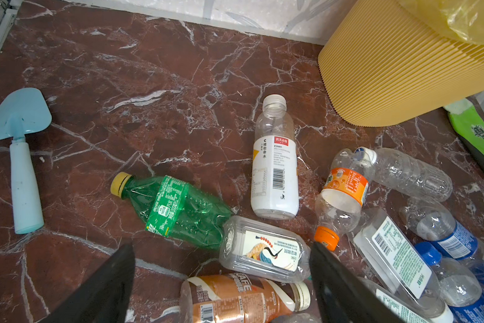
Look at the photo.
If this image were shown on a transparent display and viewed from its back, is the green bottle at [181, 212] to the left or right of the blue trowel?
Left.

If the blue trowel were nudged slightly to the left in the image, would the gap between it and the green bottle at [181, 212] in the photo shrink?
No.

After turning the picture upside down, would the green bottle at [181, 212] end up nearer the bottom edge than the blue trowel?
No.

